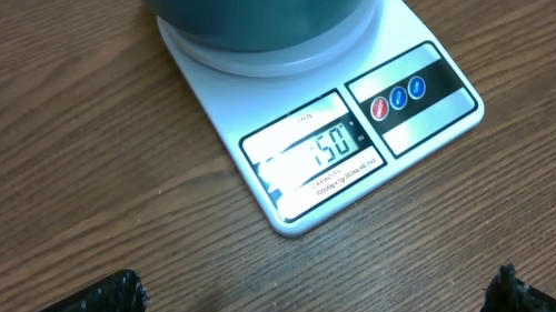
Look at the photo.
Describe the move, relative to the hand, that would put the fingertips at the white scale near <333, 109>.
Right by 8 mm / up by 7 mm / forward by 137 mm

Would the gripper have to move left or right to meet the bowl near <254, 18>?
Left

In the picture from the camera on the wrist, what's the up/down difference between the bowl near <254, 18> and the gripper's direction line?
Up by 60 mm

What is the depth gap between the gripper fingertips and the bowl near <254, 18>, along the approach direction only?
100 mm

